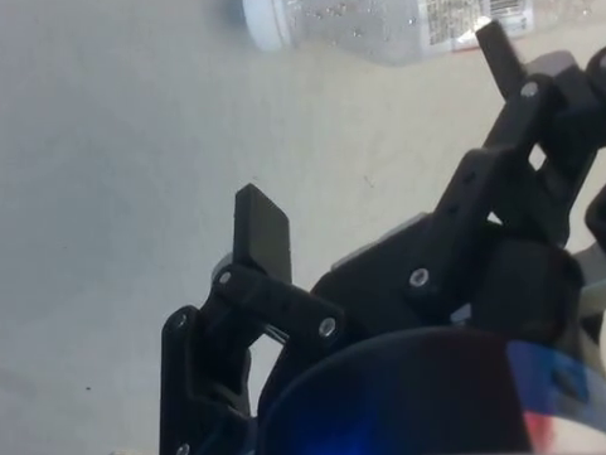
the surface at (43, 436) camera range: 619 millimetres
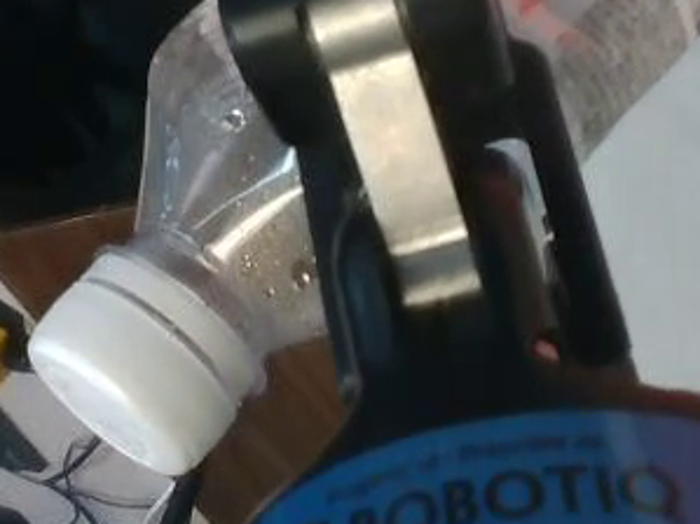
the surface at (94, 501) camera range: 1470 millimetres
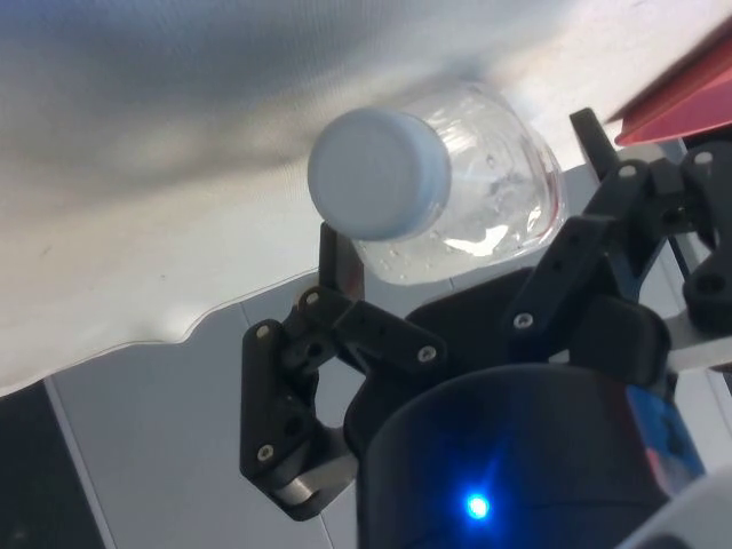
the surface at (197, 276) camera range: 450 millimetres
